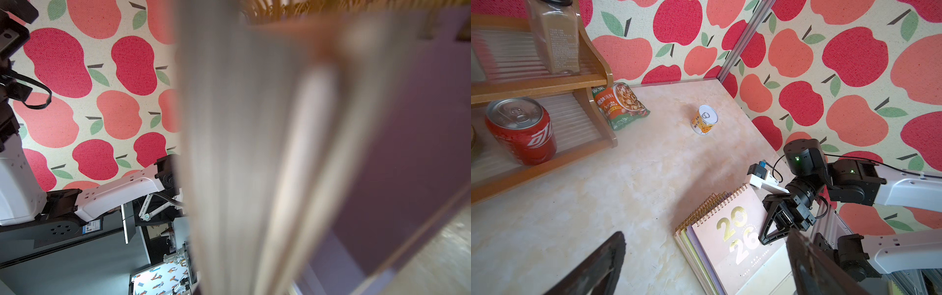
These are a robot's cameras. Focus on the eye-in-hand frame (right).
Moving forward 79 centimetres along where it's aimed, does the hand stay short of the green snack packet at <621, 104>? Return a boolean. false
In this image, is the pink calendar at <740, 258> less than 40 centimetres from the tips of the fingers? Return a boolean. true
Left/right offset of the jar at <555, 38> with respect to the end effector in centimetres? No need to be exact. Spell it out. nineteen centimetres to the left
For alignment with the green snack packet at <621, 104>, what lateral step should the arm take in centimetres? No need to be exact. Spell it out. twenty-one centimetres to the left
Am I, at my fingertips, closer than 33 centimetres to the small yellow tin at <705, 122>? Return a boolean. false
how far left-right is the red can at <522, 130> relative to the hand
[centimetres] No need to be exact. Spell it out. twenty-five centimetres to the left
